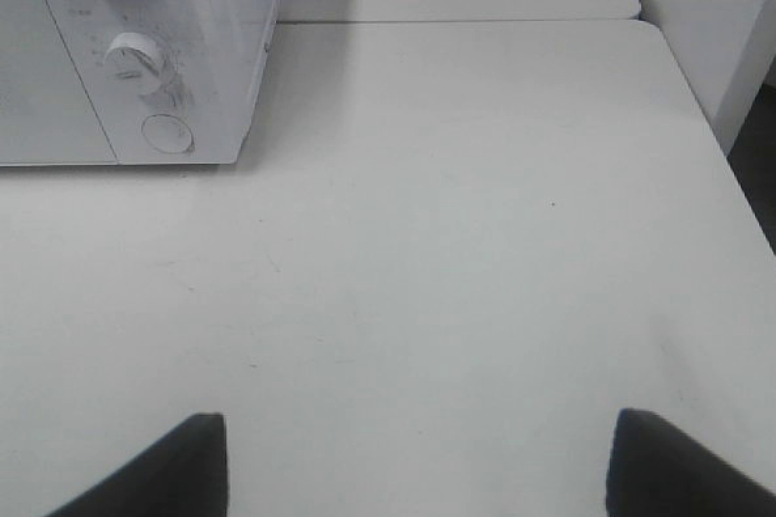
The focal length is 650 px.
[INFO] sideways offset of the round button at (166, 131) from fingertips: left: 0.179 m
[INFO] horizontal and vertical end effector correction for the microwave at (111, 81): left: 0.205 m, up: 0.043 m
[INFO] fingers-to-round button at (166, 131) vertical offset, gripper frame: up: 0.007 m
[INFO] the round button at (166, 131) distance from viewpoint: 0.490 m
